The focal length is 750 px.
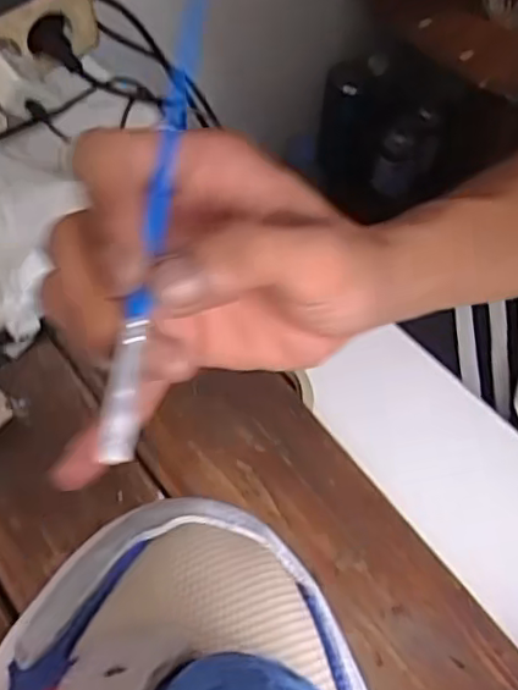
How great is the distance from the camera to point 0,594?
1.169 ft

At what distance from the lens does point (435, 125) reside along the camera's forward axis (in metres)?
1.174

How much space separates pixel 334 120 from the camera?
44.26 inches

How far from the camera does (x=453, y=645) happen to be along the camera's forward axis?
1.136ft

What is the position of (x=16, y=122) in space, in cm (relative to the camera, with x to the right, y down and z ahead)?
(-17.2, -15.7, 53.8)

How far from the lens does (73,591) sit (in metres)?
0.174

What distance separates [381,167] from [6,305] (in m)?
0.844

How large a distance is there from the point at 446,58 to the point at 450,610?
0.682m

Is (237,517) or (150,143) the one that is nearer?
(237,517)

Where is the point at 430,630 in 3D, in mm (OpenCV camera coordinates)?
(82, 137, 350)

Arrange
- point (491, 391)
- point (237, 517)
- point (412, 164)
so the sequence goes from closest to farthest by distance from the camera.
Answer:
point (237, 517)
point (491, 391)
point (412, 164)

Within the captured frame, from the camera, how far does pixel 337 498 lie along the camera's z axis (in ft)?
1.260

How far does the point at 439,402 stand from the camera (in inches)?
18.11

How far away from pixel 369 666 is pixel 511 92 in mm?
710

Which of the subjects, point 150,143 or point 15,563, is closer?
point 150,143

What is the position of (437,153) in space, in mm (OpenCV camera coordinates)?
(279, -298, 1190)

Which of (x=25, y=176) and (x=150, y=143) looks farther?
(x=25, y=176)

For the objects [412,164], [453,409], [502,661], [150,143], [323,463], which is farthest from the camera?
[412,164]

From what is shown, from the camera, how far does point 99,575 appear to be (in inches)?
6.84

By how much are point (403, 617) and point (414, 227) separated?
7.23 inches

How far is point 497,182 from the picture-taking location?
0.376 metres

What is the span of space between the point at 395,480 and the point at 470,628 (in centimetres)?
12.2

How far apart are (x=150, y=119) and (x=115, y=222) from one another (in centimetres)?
39.4
